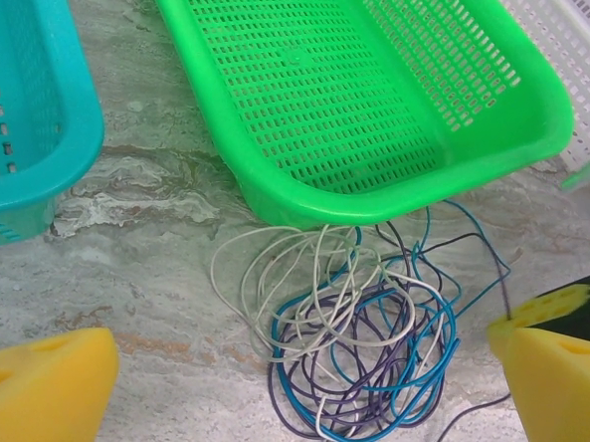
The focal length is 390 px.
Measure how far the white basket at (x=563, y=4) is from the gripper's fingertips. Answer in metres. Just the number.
0.388
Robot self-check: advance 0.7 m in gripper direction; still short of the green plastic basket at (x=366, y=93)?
no
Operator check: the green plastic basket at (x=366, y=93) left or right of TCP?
right
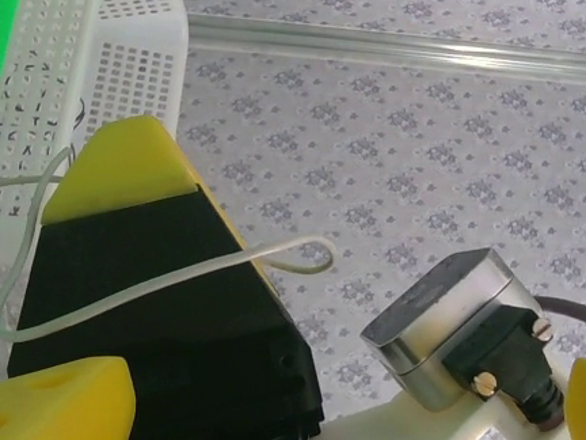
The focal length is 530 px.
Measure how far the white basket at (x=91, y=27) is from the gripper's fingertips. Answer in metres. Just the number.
0.356
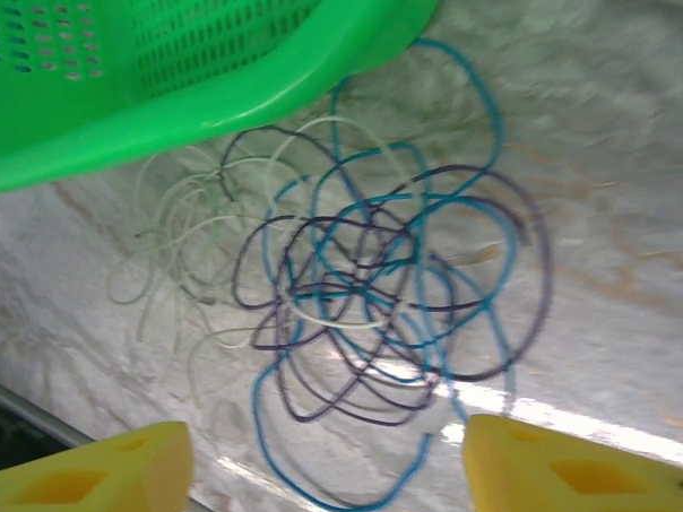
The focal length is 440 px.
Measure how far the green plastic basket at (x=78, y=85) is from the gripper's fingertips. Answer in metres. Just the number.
0.253
